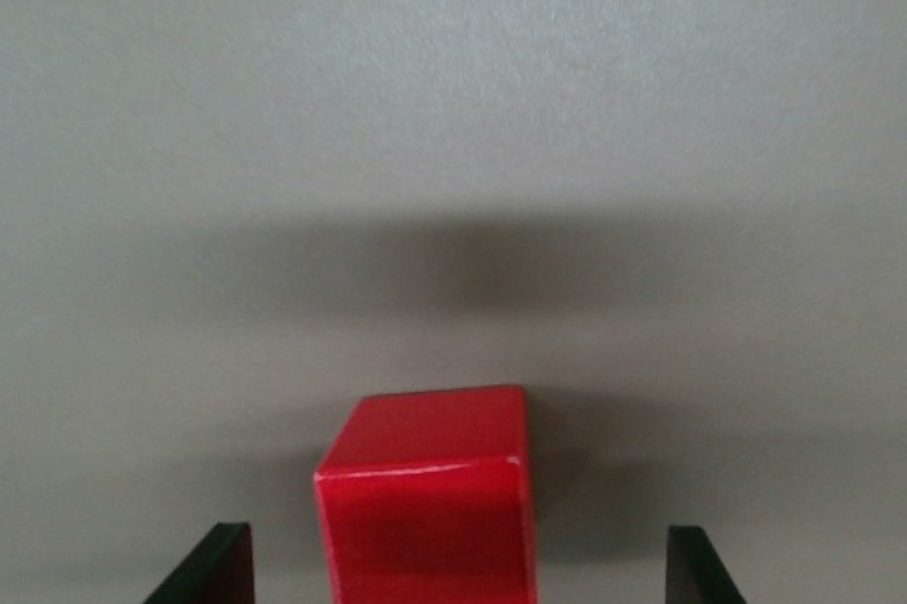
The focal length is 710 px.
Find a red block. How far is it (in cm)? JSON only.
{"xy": [421, 481], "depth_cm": 16.4}
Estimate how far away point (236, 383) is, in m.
0.210
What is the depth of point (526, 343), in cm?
20.7
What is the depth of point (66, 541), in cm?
22.0
